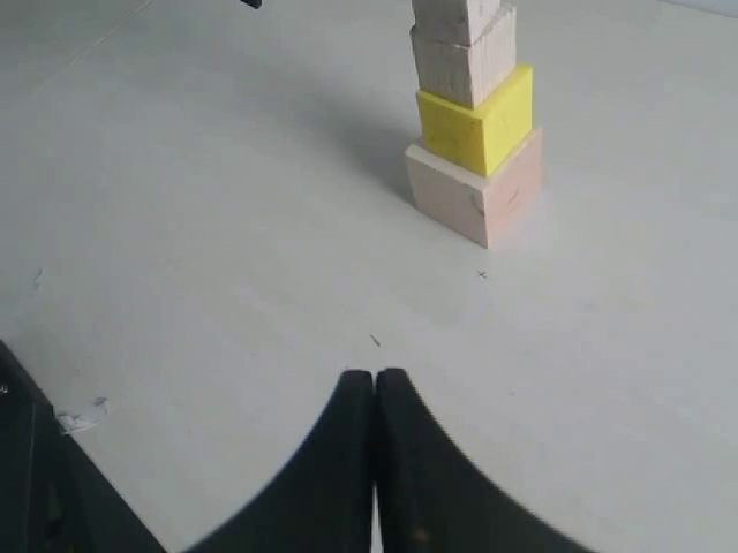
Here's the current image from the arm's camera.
Query: How far away from the viewer does the surface at (271, 392) sit (metres)? Round it. Just the number.
Result: 0.47
Query: What's the range from the camera to the surface at (398, 466) (metres)? Round it. Just the number.
Result: 0.08
Query: Q: distance between the surface at (322, 513) and the surface at (187, 258) (metres)? Round it. Just the number.
Result: 0.54
Query: How far into the scene is the surface at (729, 175), counting from the camera (metres)? Round it. Just the number.
Result: 0.49
Query: What's the distance to the surface at (351, 342) from the camera position (metres)? Round it. Just the number.
Result: 0.48
Query: depth from camera for the surface at (322, 513)
[metres] Round it. Just the number.
Result: 0.07
Query: What is the depth separation between the surface at (187, 258) and the surface at (103, 163), the farther of the two (metres)? Round it. Just the number.
Result: 0.11
